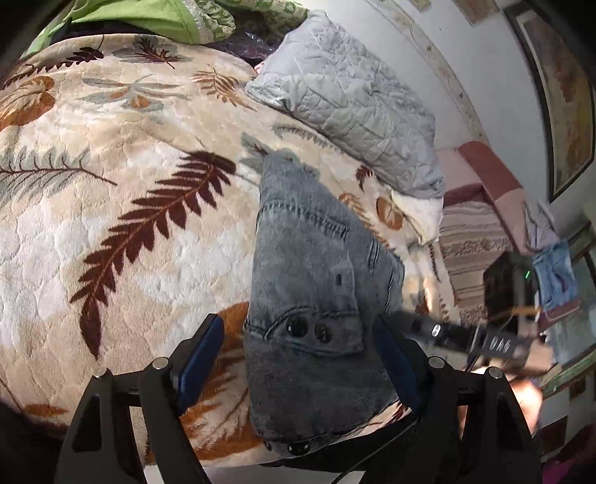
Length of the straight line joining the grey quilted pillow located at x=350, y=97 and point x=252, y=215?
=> 41.8 centimeters
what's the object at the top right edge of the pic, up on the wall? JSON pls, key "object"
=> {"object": "framed picture"}
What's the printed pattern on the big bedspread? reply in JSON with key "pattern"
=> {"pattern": "leaves in brown, orange and grey"}
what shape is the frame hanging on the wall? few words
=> rectangular
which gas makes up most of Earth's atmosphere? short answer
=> nitrogen
